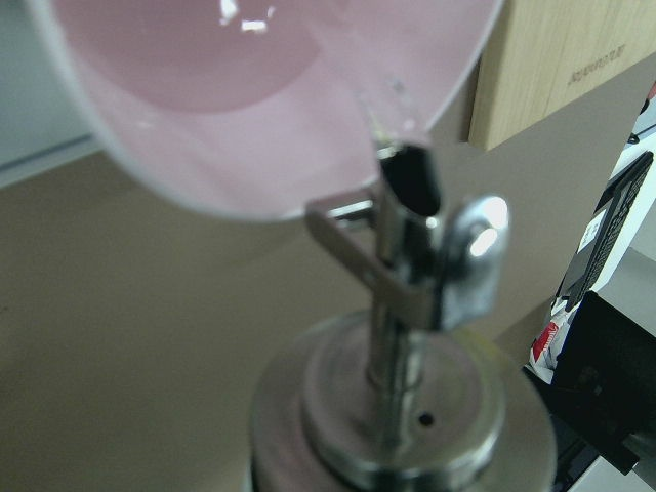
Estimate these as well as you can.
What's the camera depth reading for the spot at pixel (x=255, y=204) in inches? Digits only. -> 3.2
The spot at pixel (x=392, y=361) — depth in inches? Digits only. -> 4.9
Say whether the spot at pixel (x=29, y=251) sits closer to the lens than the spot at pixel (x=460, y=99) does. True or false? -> True
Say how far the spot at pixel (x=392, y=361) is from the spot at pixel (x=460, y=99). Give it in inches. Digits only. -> 9.1
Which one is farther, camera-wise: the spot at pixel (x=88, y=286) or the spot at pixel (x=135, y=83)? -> spot at pixel (x=88, y=286)
